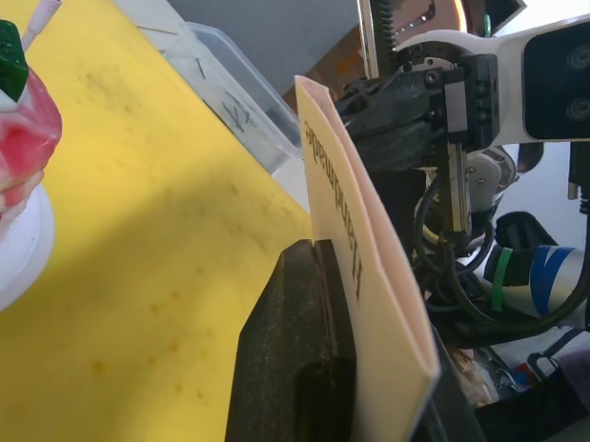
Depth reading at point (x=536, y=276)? ~34.0 centimetres
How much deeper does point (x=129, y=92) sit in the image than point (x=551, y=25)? ~18.1 centimetres
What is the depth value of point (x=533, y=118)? ~15.5 centimetres
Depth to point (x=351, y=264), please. ~6.3 centimetres
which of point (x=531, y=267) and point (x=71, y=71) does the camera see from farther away Point (x=531, y=267)
